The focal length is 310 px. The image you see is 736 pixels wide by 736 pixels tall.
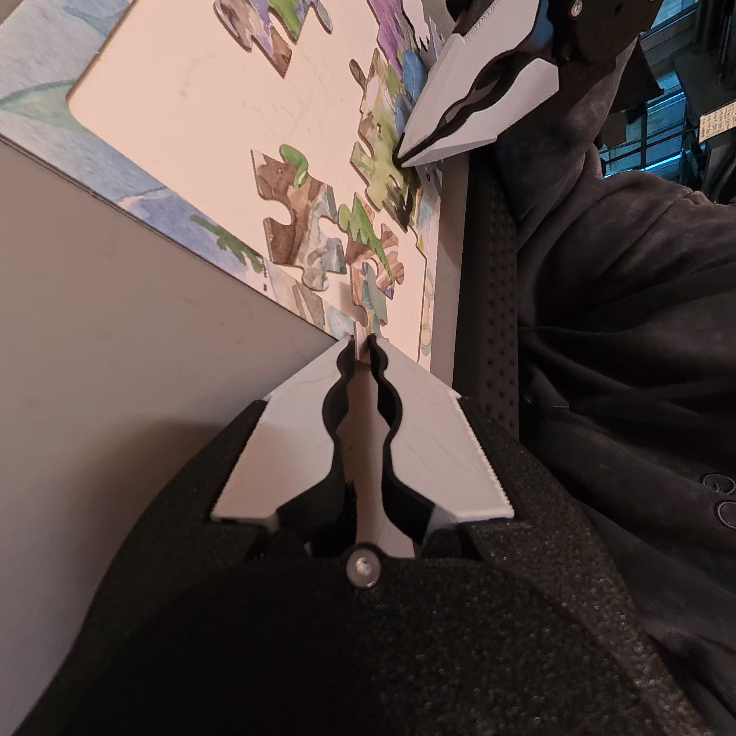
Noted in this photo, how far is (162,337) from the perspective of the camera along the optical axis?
0.304 ft

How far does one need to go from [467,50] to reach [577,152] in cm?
23.6

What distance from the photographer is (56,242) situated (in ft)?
0.252

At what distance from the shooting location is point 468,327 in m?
0.278

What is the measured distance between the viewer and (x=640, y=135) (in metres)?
4.835

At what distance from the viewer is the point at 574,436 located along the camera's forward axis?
1.142 ft

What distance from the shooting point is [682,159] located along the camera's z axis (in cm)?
469.2

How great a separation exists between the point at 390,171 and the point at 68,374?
21.3 cm

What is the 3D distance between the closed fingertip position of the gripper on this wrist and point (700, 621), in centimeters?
32.1

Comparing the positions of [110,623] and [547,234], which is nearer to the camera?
[110,623]

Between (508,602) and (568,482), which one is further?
(568,482)

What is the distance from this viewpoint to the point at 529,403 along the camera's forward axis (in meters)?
0.386

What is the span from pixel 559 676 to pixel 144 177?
14.5 centimetres

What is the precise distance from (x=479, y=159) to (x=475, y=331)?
240 millimetres

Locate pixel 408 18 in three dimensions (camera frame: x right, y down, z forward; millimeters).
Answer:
(35, -303, 268)

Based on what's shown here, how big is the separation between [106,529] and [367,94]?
0.259 m

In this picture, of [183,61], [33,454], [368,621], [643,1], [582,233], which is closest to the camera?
[368,621]

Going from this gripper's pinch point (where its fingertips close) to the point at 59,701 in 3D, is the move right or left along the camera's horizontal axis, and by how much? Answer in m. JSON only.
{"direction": "left", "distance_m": 0.041}

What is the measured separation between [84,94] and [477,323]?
26.4 centimetres

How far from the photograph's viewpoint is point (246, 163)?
0.403 ft

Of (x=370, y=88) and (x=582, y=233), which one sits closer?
(x=370, y=88)

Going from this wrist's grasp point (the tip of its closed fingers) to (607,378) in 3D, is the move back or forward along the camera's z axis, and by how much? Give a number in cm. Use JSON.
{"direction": "forward", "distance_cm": 19.0}

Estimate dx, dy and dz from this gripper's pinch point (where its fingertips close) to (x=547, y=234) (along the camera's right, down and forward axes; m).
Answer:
(0.235, -0.160, 0.250)

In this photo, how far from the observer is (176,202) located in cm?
10.0

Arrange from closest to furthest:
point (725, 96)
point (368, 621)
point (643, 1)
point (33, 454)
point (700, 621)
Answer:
point (368, 621) → point (33, 454) → point (643, 1) → point (700, 621) → point (725, 96)

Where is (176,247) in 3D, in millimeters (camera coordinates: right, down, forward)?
(-61, -39, 99)

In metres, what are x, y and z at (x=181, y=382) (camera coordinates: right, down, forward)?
(-0.058, 0.004, 0.095)
